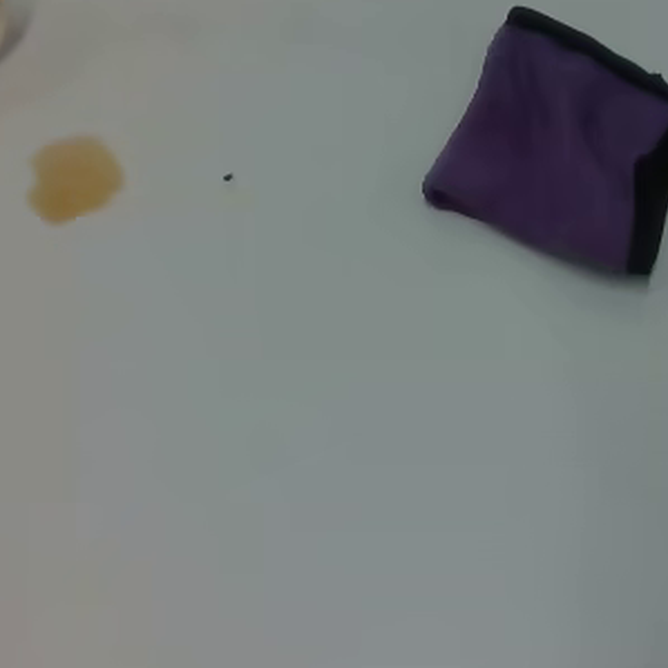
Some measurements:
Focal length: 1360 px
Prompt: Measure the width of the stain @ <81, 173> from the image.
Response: 3.9cm

